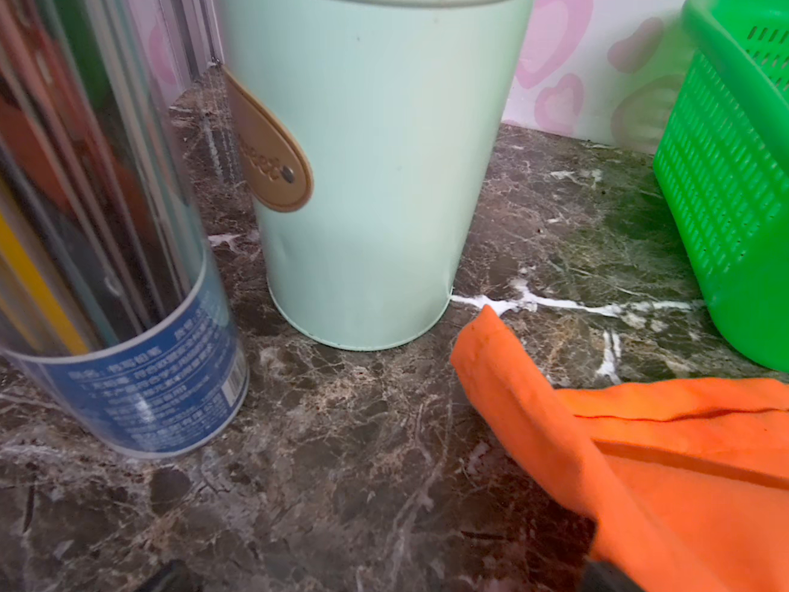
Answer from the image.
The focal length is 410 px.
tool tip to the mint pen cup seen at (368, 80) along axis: 65 millimeters.
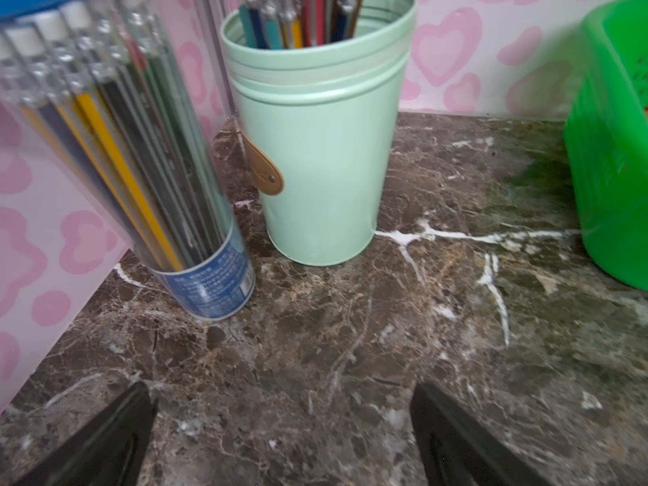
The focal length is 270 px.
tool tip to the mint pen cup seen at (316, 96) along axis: 81 millimeters.
